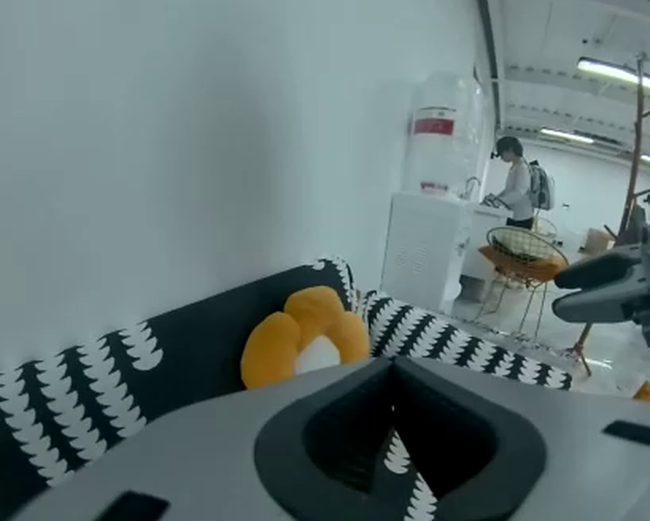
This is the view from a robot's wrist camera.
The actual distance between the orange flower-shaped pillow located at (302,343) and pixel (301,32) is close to 61.7 centimetres.
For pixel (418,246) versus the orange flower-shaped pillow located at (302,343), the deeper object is pixel (418,246).
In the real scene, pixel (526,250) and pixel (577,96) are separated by 375.3 centimetres, point to point.
